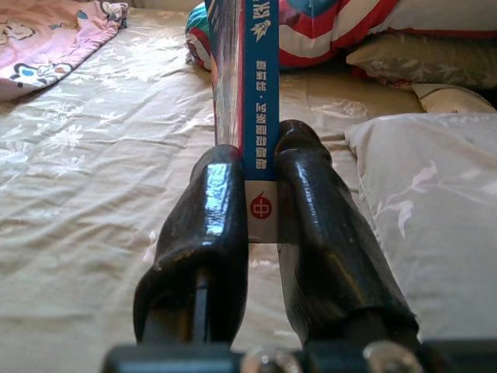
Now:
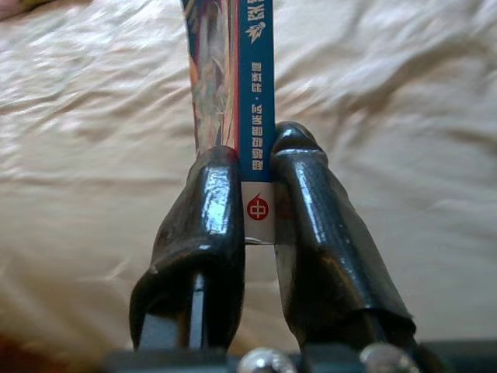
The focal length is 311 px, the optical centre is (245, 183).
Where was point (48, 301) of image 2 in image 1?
out of view
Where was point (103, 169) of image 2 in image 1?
[14, 306]
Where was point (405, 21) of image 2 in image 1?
hidden
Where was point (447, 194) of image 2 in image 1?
[278, 331]
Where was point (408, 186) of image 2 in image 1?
[256, 325]
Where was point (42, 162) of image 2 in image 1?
out of view
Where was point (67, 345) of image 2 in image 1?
out of view
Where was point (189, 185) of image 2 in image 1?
on the gripper
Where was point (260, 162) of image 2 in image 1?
moved
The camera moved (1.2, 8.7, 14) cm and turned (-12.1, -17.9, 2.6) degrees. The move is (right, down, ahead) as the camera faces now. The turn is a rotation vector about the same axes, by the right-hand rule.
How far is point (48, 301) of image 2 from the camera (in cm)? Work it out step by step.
Match in image 1: out of view, so can't triangulate
Estimated depth ≈ 28.8 cm
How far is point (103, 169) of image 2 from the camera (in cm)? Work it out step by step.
Match in image 1: (14, 306)
Lens distortion: small
With the camera's turn undone = (14, 306) rotated by (12.1, 17.9, -2.6) degrees = (151, 229)
Parallax in y = 229 - 169 = 60 px
Pixels from centre = 229 - 183 = 46 px
Depth = (focal length × move down - pixels from centre × move ahead) / parallax = (311 × 8.7 - 46 × 14) / 60 = (2705.7 - 644) / 60 = 2061.7 / 60 = 34.4 cm
